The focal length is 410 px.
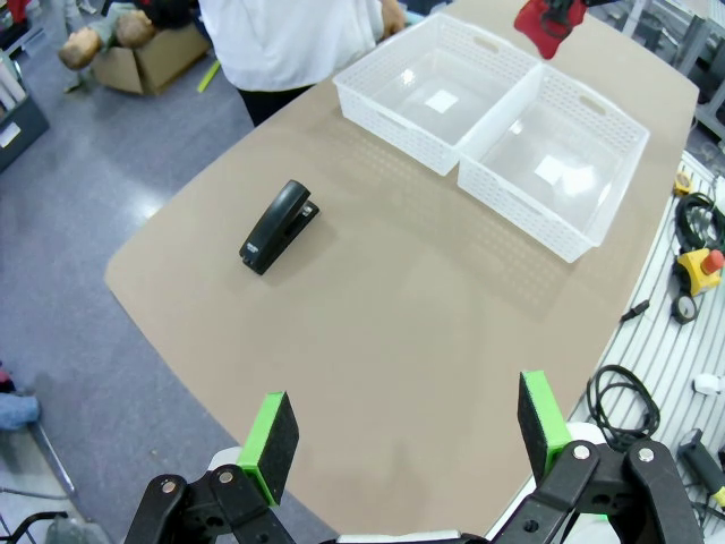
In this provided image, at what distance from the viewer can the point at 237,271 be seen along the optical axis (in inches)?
20.11

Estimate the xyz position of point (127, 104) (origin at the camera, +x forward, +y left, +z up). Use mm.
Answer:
(1969, 1375, 1009)

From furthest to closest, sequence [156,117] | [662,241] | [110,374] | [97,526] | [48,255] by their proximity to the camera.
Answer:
[156,117]
[48,255]
[110,374]
[97,526]
[662,241]

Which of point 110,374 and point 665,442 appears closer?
point 665,442

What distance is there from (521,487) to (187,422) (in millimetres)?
1212

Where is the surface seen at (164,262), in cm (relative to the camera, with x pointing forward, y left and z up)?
(51.7, 27.2, 2.2)

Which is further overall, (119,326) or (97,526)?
(119,326)

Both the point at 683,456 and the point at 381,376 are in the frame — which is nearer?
the point at 381,376

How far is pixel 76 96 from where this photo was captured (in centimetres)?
207.2

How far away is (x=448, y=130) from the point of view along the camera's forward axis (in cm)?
60.2

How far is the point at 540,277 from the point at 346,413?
0.30 m

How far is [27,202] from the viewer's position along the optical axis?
67.73 inches

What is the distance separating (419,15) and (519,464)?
1.94 metres

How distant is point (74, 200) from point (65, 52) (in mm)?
780

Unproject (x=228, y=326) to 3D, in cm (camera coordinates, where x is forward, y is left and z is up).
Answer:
(48.1, 16.5, -5.9)

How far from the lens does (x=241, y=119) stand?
1.85m

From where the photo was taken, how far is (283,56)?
2.288 ft

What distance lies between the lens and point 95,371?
53.18 inches

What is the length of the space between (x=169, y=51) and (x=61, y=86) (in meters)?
1.18

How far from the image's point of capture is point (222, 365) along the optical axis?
0.46m

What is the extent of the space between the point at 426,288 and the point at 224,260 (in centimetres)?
26.1

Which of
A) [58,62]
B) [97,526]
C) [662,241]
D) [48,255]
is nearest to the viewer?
[662,241]

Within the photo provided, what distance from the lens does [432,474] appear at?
0.41 metres
